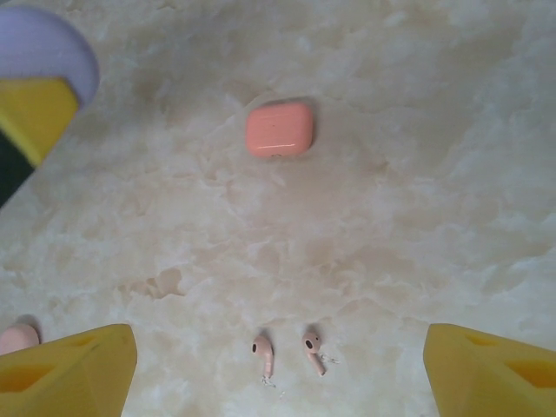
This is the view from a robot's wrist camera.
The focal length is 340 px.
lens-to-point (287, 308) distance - 275 millimeters
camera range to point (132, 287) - 333 millimeters
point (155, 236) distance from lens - 334 millimeters
